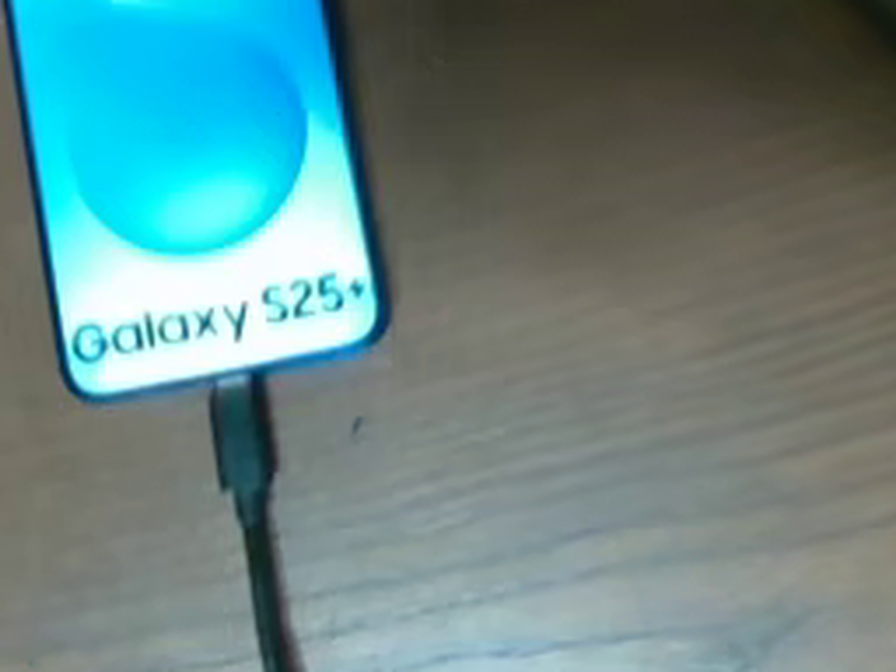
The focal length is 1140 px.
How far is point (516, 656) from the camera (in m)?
0.249
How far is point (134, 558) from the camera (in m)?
0.256
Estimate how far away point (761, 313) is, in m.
0.254
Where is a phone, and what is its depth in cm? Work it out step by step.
Location: (204, 225)
Opposite edges: (19, 70), (333, 18)
Apparent size = sqrt((333 - 19)**2 + (70 - 18)**2) = 318 px
True size ~ 7.2 cm
Distance = focal length * true size / apparent size = 1140 * 7.2 / 318 = 25.8 cm
